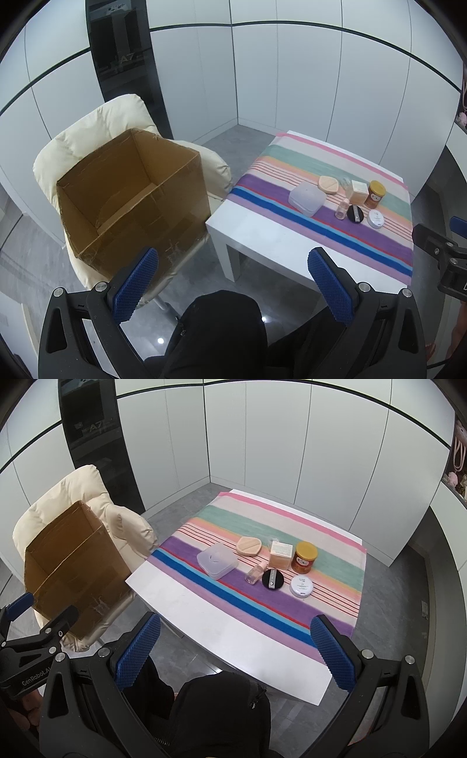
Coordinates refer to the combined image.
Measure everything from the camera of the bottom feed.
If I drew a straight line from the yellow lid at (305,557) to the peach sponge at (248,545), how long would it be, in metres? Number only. 0.156
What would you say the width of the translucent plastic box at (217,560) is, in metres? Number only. 0.086
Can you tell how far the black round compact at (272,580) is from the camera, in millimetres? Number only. 412
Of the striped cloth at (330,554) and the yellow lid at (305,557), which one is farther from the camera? striped cloth
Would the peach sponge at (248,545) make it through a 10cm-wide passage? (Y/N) Y
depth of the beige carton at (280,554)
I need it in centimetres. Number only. 41.3
